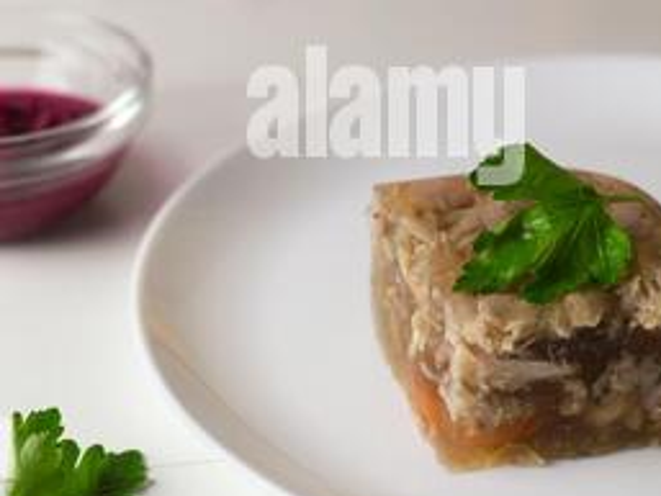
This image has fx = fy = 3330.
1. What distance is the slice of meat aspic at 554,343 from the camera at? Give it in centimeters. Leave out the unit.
79.4
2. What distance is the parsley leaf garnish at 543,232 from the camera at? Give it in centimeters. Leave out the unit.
79.1
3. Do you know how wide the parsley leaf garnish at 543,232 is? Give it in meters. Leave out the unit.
0.044
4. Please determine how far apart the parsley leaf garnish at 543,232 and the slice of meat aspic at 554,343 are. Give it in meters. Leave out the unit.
0.027
